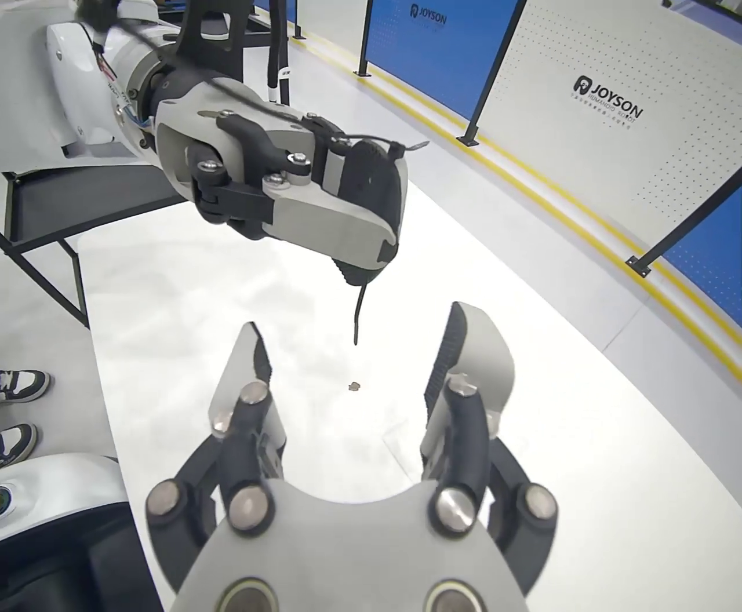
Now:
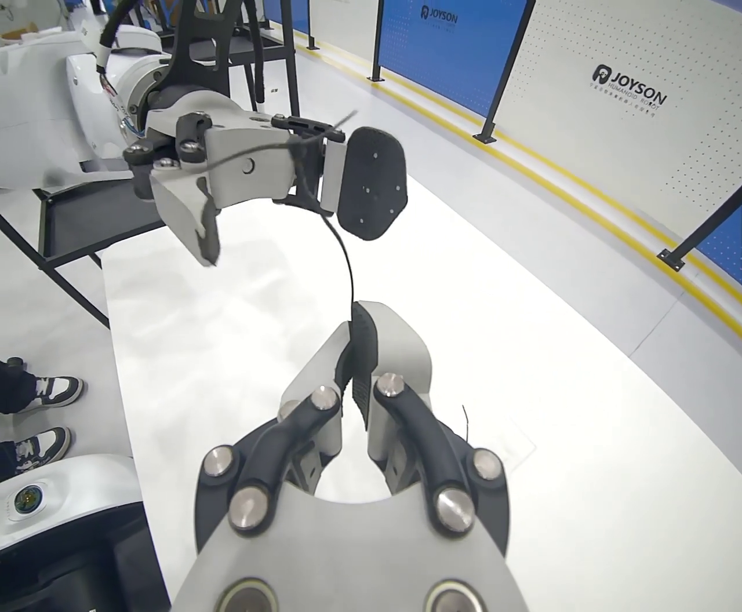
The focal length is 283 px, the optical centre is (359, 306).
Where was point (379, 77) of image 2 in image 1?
[365, 72]
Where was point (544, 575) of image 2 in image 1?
hidden
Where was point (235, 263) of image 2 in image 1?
[224, 262]
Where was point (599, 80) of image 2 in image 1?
[580, 90]
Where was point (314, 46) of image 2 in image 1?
[300, 36]
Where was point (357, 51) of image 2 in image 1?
[344, 44]
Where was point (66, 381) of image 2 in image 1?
[31, 375]
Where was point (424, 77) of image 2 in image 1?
[411, 76]
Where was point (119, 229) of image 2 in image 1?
[92, 214]
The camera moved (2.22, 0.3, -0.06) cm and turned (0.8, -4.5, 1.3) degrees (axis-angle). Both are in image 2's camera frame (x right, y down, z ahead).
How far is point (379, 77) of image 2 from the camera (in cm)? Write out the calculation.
In image 1: (365, 72)
Lens distortion: too large to triangulate
Depth by eye ~ 241.1 cm
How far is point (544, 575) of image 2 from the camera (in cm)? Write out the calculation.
In image 1: hidden, so can't triangulate
Depth by eye ~ 24.1 cm
